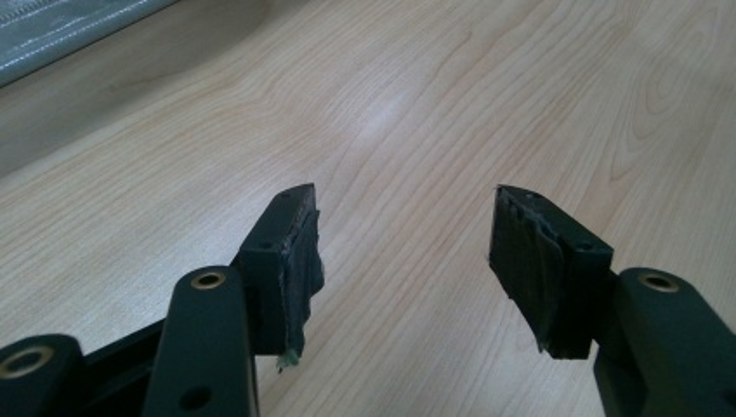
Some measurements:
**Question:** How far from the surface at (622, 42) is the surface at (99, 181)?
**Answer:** It's about 0.352 metres.

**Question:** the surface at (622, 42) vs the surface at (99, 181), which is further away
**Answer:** My answer is the surface at (622, 42).

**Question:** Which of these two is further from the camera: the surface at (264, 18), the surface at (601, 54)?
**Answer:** I think the surface at (601, 54).

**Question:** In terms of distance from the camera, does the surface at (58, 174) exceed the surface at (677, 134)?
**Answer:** no

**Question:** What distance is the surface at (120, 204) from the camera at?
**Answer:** It's about 0.159 metres away.

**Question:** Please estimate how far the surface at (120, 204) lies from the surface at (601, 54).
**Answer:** Close to 0.319 metres.

